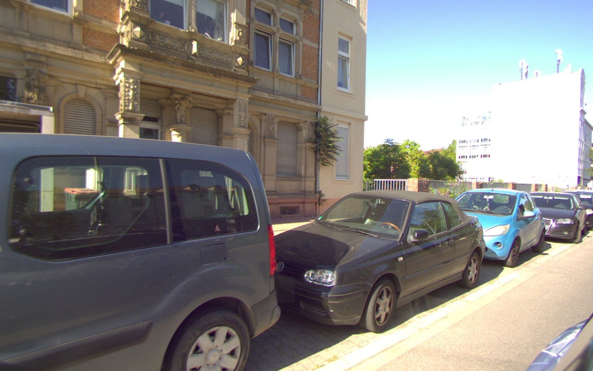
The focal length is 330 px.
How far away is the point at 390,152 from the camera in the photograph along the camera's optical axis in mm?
36260

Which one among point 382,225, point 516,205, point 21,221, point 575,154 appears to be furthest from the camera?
point 575,154

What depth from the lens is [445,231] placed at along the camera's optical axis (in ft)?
15.1

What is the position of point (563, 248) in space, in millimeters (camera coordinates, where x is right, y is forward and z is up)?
(6844, 8728, -1552)

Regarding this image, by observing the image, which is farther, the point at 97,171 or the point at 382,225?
the point at 382,225

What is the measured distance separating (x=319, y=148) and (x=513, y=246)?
7942 mm

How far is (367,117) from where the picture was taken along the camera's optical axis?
15.4 metres

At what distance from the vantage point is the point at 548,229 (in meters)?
8.59

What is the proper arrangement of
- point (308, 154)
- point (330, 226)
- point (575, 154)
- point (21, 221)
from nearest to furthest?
point (21, 221)
point (330, 226)
point (308, 154)
point (575, 154)

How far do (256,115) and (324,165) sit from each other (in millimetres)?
3646

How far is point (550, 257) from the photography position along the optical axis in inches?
305

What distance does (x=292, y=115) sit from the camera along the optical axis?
1264 cm

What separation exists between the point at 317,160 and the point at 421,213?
9.27 metres

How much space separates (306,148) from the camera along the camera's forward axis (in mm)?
13237

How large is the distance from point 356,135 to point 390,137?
23.0m

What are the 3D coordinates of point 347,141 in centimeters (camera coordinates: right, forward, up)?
(229, 1493, 187)

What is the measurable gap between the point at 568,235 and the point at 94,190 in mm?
11921

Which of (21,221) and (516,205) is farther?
(516,205)

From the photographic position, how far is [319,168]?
13.6m

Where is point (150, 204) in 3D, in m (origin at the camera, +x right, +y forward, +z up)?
(-0.91, 2.04, -0.11)

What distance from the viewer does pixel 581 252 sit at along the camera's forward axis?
8.18 meters

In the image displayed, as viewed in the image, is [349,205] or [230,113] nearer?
[349,205]

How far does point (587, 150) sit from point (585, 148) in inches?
590
